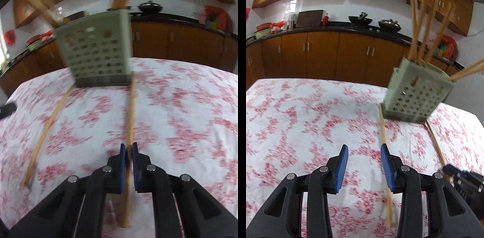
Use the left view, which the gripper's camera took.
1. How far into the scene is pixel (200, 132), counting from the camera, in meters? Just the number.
0.124
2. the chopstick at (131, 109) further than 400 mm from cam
No.
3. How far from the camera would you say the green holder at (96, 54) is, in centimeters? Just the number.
16.8
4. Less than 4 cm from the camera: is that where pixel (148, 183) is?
No.
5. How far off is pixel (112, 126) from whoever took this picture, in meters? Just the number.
0.153
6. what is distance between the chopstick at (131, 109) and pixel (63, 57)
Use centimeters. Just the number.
16.6
